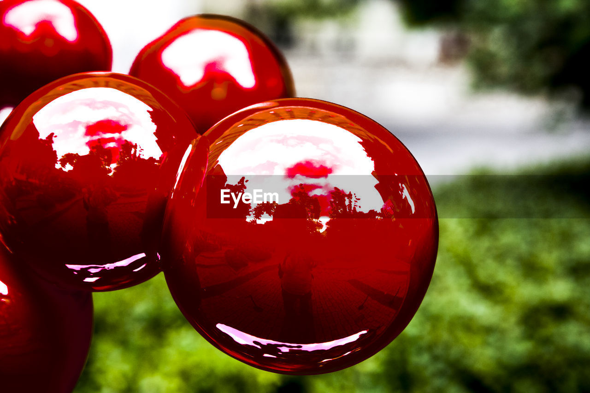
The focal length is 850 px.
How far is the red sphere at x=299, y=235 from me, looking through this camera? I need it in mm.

742 millimeters

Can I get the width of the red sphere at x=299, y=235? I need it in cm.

25.0 centimeters

